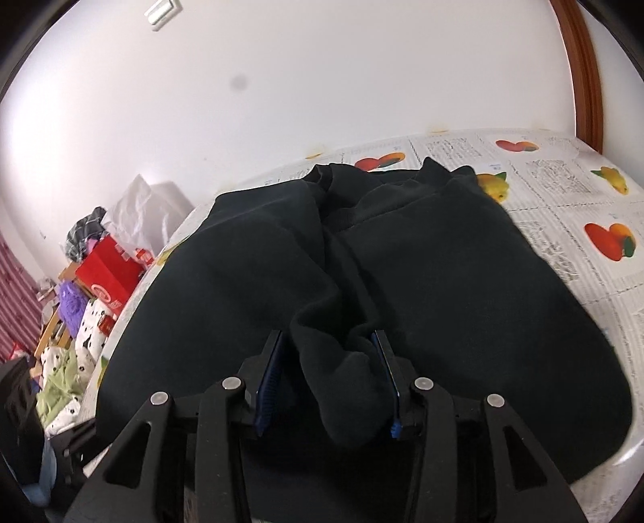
Query: what is distance of point 483,302 to the camera
Result: 4.5 inches
Query: Point 188,297 — depth?
Result: 5.5 inches
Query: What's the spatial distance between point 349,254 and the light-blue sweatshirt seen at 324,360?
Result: I don't see a light-blue sweatshirt.
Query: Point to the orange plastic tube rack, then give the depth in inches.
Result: This image doesn't seem to have an orange plastic tube rack in it.
Query: Are the camera and the sweatshirt seen at 463,282 less than 7.9 inches apart? (Y/N)
Result: Y
